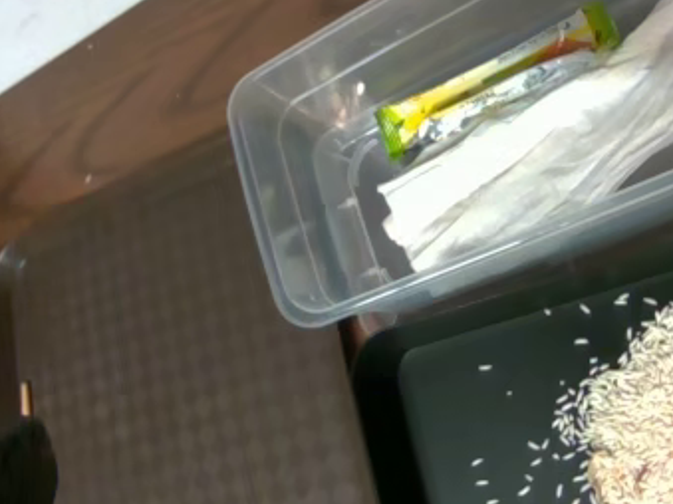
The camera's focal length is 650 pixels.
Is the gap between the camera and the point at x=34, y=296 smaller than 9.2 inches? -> no
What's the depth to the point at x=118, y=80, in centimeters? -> 51.4 centimeters
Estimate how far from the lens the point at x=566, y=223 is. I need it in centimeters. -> 28.7 centimeters
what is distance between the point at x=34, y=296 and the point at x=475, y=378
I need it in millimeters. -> 354 millimeters
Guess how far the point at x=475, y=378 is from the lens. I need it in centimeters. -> 34.8 centimeters
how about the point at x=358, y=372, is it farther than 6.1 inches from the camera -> yes
